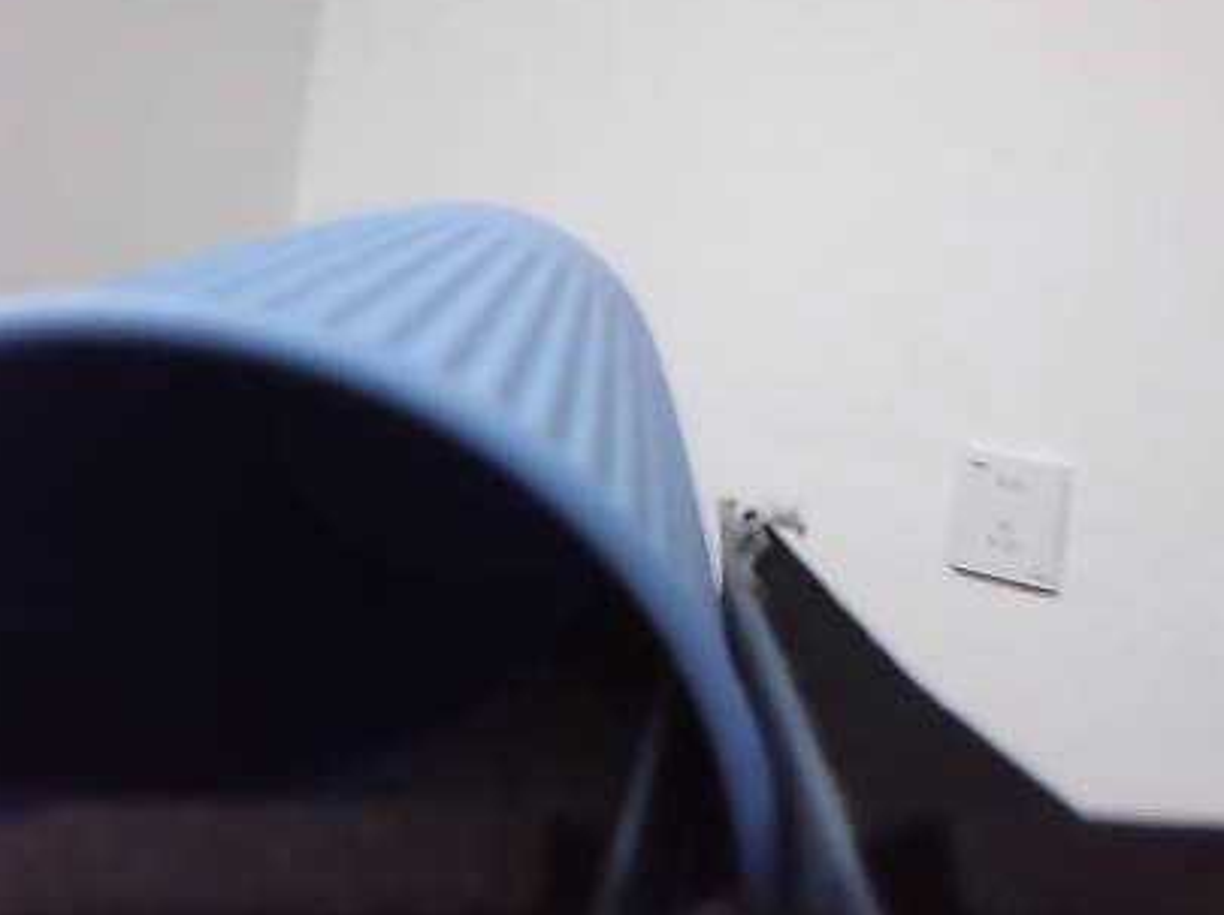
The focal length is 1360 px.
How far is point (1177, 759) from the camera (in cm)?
88.9
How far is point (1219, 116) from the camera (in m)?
0.920
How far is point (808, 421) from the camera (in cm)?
105.6
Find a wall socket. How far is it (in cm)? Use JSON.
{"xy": [1010, 517], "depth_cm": 96.8}
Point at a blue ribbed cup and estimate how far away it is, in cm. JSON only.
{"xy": [343, 351], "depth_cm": 8.7}
